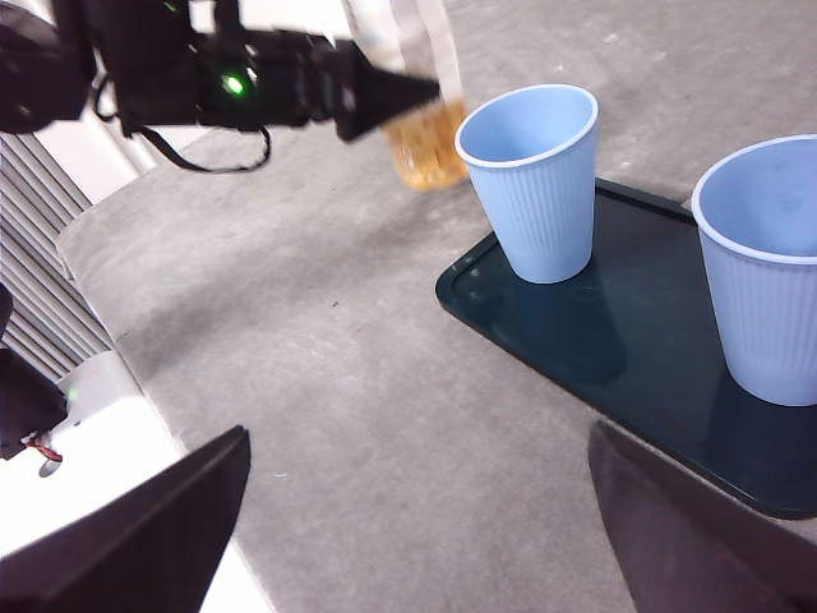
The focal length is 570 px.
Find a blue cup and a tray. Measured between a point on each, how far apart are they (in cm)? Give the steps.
Blue cup: pixel (526, 146), depth: about 37.6 cm
Tray: pixel (622, 332), depth: about 34.4 cm
Difference in the image plane: about 13.1 cm
Depth difference = 37.6 - 34.4 = 3.2 cm
Total distance = sqrt(difference in the image plane^2 + depth difference^2) = sqrt(13.1^2 + 3.2^2) = 13.5 cm
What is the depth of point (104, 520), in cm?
8.3
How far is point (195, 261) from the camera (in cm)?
57.3
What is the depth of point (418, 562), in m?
0.293
